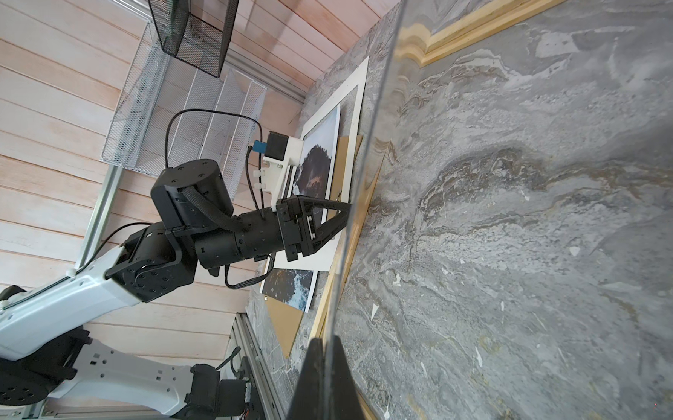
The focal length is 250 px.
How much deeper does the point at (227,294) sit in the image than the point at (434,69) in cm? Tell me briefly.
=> 48 centimetres more distance.
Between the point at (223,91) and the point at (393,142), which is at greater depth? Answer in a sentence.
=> My answer is the point at (223,91).
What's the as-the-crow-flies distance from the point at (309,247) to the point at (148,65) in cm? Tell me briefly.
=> Around 61 centimetres.
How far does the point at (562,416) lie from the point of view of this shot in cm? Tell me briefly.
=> Somewhere near 16 centimetres.
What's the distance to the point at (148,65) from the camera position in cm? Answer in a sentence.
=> It's 57 centimetres away.
